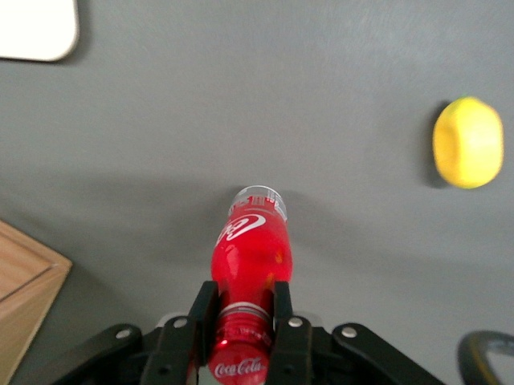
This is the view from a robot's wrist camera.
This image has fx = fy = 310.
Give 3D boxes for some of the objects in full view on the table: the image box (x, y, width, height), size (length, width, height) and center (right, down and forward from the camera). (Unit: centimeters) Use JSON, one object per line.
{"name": "yellow lemon", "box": [433, 97, 71, 91], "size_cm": [8.0, 4.1, 4.9], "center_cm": [19.5, -4.8, 28.9]}

